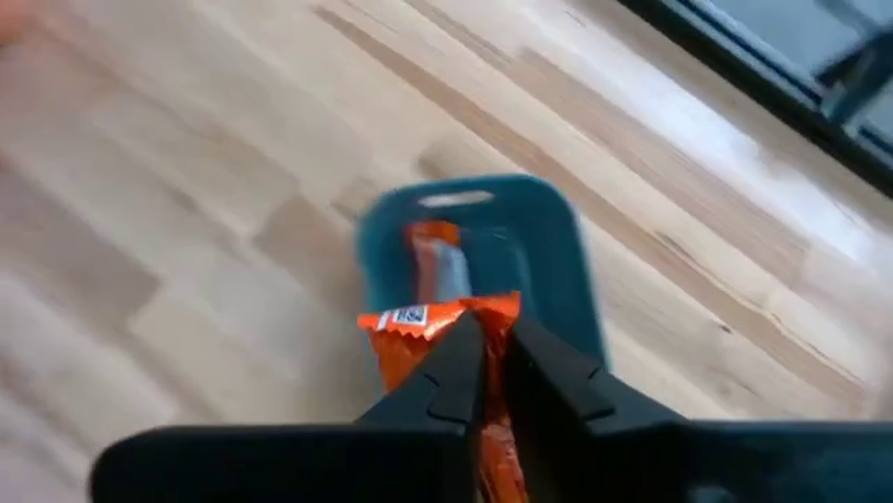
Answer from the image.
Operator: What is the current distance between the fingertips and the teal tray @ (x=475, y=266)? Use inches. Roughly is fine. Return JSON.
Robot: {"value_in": 6}
